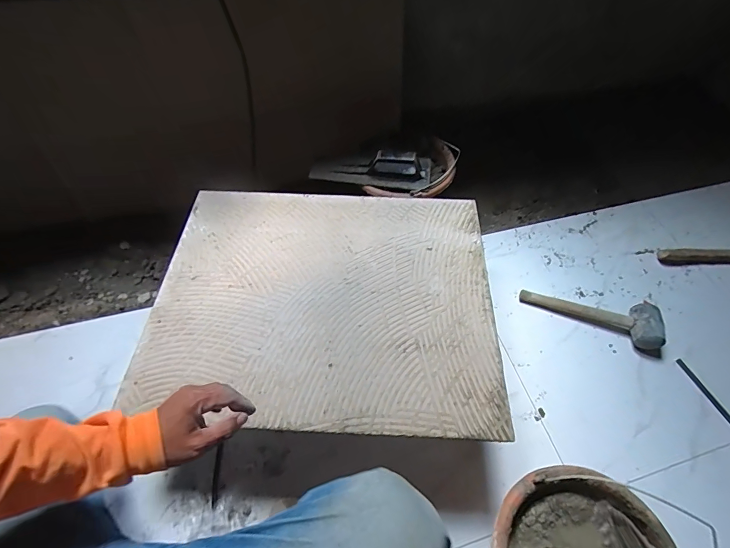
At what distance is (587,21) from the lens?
110.1 centimetres

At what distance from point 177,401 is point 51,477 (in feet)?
0.387

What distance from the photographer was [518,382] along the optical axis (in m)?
0.797

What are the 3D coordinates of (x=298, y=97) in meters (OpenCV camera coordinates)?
(-0.209, -0.555, 1.153)

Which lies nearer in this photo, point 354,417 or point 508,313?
point 354,417

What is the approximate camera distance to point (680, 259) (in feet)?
3.285

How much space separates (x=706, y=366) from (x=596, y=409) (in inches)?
12.65

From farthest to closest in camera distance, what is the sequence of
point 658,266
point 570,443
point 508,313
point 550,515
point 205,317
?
point 658,266 > point 508,313 > point 570,443 > point 205,317 > point 550,515

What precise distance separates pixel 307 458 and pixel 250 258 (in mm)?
396

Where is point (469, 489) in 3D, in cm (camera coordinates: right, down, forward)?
(19.7, 40.5, 69.0)

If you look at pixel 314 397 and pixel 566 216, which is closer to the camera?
pixel 314 397

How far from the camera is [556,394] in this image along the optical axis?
0.791 meters

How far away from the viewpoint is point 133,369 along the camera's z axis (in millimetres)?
603

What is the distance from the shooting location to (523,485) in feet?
1.790

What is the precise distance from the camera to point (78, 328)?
84.1cm

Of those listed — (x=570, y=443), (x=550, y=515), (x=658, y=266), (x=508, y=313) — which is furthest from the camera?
(x=658, y=266)

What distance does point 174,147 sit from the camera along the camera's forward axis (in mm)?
1290

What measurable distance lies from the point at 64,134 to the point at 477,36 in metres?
1.257

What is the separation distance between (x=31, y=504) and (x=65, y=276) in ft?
2.556

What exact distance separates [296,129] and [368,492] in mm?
1205

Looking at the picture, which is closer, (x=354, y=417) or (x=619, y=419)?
(x=354, y=417)

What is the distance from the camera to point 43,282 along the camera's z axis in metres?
0.941

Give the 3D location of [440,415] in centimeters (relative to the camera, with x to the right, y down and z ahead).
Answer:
(11.6, 21.6, 56.2)
